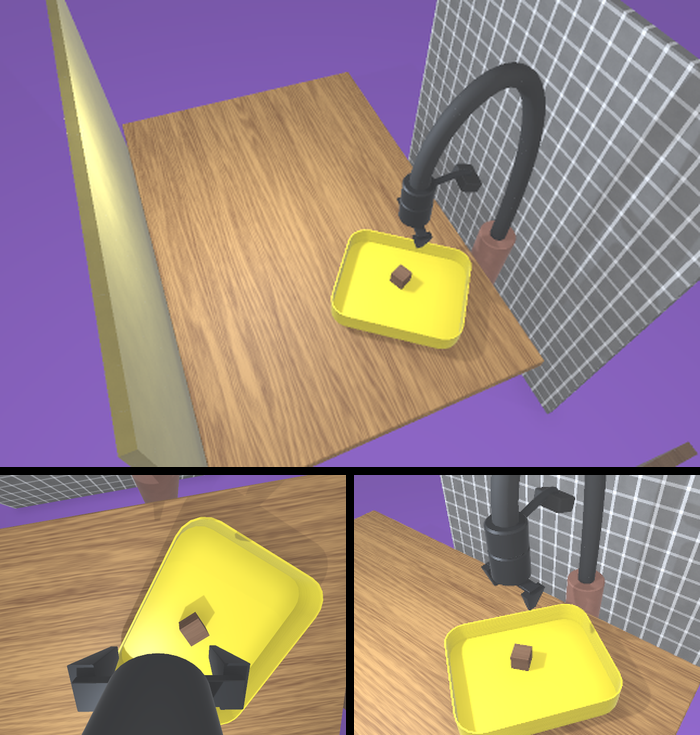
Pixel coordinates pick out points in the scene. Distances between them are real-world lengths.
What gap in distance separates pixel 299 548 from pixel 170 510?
21.3cm

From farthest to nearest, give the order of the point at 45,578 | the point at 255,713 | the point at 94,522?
the point at 255,713, the point at 45,578, the point at 94,522

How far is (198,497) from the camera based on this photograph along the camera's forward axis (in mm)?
247

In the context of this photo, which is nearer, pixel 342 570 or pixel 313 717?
pixel 342 570

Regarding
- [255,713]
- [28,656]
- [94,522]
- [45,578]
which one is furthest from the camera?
[255,713]

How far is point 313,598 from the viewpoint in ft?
0.83

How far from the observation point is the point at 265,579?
27.5cm

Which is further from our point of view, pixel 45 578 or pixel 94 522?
pixel 45 578

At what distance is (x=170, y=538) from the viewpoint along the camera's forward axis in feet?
0.86

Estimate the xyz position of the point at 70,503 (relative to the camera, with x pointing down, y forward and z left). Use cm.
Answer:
(-52.8, 88.8, 53.0)

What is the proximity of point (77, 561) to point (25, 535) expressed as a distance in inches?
3.23

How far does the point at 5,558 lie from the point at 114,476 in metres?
0.67

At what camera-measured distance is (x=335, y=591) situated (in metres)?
0.28

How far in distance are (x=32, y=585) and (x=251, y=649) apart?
39.4 cm

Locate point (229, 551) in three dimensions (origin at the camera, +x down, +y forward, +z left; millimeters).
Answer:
(-84, 264, -89)

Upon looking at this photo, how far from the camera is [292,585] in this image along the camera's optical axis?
0.909ft

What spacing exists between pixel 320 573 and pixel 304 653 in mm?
148

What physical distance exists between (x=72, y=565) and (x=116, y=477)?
690 millimetres

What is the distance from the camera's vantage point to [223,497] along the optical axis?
0.811 feet

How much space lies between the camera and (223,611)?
28.9cm

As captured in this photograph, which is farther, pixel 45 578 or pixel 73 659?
pixel 73 659

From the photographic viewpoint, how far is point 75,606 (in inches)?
11.39

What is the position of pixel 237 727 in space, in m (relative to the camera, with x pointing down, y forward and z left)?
(0.264, 0.358, -0.140)
